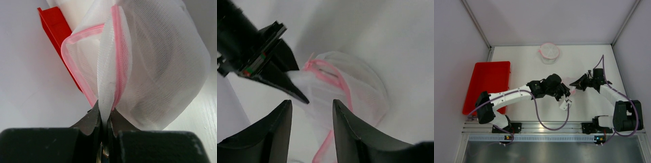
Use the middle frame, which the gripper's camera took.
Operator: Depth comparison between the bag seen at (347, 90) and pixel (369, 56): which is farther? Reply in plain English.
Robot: Pixel (369, 56) is the farther one.
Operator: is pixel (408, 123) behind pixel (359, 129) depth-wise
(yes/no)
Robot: Yes
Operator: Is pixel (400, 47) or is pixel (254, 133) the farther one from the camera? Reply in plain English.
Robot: Pixel (400, 47), it's more distant.
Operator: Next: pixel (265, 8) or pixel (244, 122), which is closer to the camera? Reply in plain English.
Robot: Pixel (265, 8), by the look of it.
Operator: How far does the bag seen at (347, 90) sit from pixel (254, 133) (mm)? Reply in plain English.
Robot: About 162 millimetres apart.
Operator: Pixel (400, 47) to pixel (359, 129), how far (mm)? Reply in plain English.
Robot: 217 millimetres
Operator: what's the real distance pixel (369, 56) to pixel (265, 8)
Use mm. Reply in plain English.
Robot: Looks like 298 millimetres.
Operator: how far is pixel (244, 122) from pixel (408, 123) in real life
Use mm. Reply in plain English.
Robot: Somewhere around 595 millimetres.
